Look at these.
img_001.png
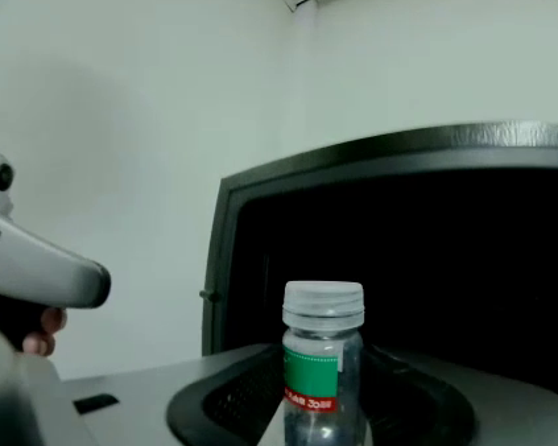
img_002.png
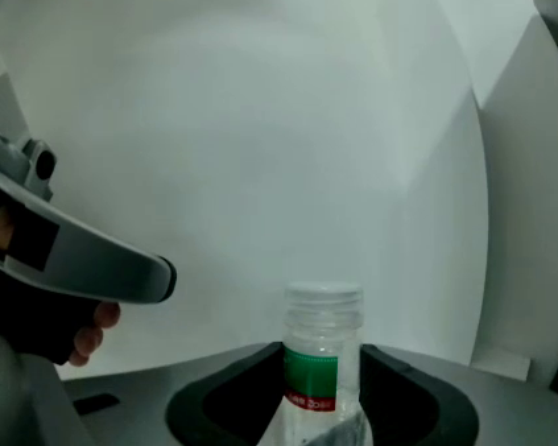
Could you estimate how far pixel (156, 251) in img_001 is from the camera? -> 45.4 centimeters.
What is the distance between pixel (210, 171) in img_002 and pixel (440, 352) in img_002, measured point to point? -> 45.6 centimeters.
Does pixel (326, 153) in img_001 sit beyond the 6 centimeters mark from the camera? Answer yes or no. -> Yes.
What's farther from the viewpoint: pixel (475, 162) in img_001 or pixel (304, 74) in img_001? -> Pixel (304, 74) in img_001.
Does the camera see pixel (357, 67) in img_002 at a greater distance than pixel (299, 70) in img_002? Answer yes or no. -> Yes.
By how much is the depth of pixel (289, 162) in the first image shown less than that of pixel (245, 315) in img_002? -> 6.4 centimeters.
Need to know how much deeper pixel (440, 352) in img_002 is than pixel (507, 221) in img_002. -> 3.7 centimeters.
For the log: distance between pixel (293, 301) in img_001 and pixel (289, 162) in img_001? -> 10.6 centimeters.
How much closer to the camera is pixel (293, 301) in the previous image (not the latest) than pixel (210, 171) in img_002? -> 12.7 centimeters.
